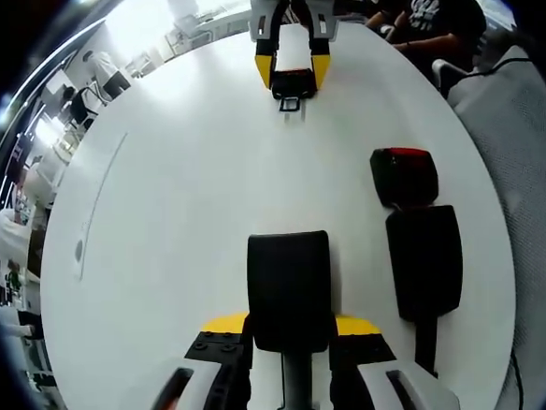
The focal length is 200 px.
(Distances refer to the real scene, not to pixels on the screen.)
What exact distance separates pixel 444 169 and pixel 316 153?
132 mm

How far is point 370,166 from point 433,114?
0.457 ft

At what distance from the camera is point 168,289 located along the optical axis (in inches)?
5.87

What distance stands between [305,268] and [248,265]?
32 mm

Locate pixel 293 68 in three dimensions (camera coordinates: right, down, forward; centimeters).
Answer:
(2.6, -20.6, 24.7)

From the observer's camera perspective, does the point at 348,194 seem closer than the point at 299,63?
Yes

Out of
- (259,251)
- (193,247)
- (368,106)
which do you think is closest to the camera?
(259,251)

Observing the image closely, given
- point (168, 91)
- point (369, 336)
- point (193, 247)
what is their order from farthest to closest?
point (168, 91) > point (193, 247) > point (369, 336)

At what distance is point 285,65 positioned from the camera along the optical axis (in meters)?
0.256

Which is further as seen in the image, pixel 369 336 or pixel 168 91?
pixel 168 91

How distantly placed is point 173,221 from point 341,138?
180 millimetres

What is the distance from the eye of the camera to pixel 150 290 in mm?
152

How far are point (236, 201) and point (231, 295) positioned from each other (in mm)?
77

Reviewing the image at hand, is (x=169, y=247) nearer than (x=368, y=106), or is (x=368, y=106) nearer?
(x=169, y=247)

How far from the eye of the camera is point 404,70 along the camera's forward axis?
21.3 cm

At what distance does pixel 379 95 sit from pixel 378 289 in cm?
22.0

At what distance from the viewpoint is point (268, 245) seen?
108mm

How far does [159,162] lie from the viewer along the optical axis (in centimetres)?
21.9

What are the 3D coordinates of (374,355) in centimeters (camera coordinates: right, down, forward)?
(3.8, 5.8, 5.3)

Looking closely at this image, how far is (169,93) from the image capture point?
1.023 ft

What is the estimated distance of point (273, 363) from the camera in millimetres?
109

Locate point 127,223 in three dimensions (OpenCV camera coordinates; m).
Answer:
(-0.178, 0.018, 0.194)

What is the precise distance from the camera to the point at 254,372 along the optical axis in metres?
0.108
